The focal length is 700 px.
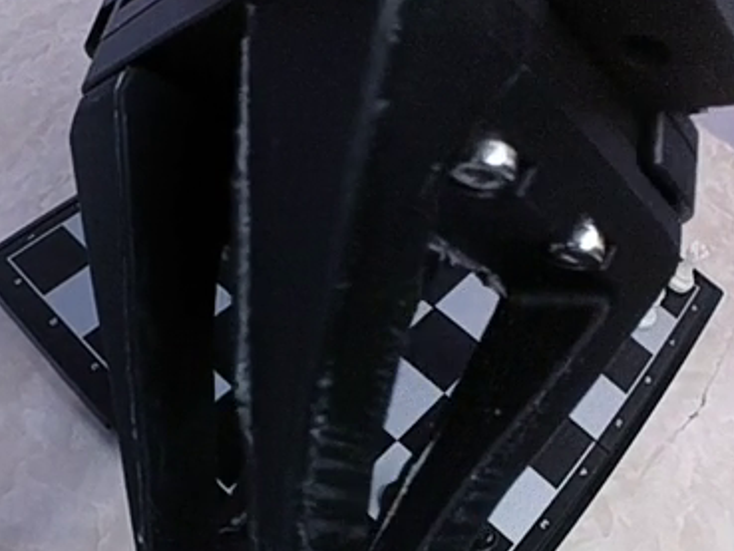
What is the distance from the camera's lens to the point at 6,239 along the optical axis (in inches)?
12.33

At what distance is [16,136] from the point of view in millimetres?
384

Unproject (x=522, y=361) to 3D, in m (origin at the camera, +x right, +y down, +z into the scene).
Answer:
(0.018, 0.010, 0.080)

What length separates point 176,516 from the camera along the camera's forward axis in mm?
89

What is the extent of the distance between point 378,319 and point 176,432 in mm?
44

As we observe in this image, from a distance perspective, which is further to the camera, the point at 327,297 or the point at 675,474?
the point at 675,474

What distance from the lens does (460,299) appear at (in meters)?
0.331

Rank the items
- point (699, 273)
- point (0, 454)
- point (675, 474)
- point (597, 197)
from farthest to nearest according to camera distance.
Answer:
point (699, 273), point (675, 474), point (0, 454), point (597, 197)

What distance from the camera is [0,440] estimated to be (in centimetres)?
26.5

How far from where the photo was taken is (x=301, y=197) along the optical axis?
0.057m

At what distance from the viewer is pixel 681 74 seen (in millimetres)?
72

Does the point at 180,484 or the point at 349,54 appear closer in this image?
the point at 349,54

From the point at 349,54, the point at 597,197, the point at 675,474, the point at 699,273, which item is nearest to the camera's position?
the point at 349,54

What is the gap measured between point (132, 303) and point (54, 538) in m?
0.208

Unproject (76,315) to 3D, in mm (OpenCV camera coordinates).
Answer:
(-128, 16, 291)

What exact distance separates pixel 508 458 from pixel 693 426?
0.295 meters

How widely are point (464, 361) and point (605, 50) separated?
24.5cm

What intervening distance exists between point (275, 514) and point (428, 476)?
1.9 centimetres

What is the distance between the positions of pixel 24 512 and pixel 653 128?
265mm

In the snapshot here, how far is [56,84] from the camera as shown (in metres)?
0.419

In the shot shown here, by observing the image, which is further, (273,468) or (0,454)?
(0,454)

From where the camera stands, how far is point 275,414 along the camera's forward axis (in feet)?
0.200

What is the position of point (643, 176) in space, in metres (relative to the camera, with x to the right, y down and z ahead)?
(0.034, -0.012, 0.081)
